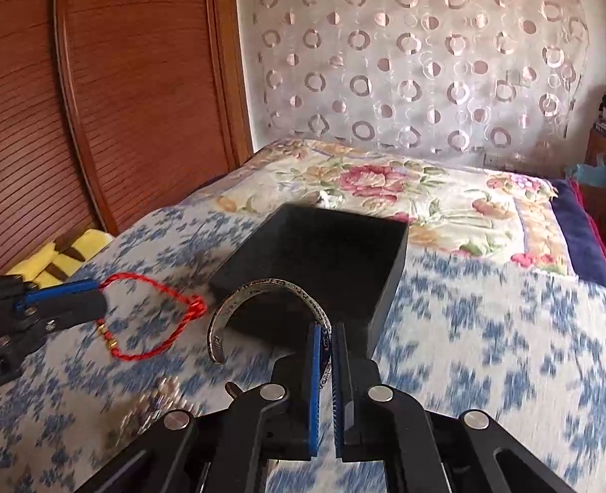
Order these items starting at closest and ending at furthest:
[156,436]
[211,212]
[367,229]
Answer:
[156,436], [367,229], [211,212]

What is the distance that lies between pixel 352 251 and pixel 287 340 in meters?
0.112

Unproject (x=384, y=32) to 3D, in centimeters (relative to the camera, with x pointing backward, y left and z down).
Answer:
(-153.7, -48.2, -135.0)

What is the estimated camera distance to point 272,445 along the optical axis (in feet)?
0.206

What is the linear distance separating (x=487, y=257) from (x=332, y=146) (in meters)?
0.923

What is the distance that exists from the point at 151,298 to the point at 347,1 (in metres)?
2.063

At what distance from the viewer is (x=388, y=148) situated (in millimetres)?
1984

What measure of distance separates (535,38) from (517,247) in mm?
1514

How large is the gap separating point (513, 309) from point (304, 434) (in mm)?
252

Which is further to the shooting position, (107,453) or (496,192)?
(496,192)

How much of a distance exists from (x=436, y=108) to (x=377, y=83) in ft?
1.363

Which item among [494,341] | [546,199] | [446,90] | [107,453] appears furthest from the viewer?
[446,90]

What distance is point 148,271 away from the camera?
1.122ft

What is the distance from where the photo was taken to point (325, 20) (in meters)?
1.624

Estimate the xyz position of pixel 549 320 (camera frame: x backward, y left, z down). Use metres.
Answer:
(-0.207, -0.225, 0.067)

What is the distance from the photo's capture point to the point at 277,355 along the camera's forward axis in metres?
0.230

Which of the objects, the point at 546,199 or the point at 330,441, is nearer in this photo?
the point at 330,441

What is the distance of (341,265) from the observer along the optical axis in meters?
0.301

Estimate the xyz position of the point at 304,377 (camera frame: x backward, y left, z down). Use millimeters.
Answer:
(-87, 0, 39)

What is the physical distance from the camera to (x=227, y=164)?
138.1 centimetres

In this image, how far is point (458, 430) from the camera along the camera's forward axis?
0.196 feet

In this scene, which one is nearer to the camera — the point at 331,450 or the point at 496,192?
the point at 331,450

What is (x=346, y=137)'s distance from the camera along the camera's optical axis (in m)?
2.065
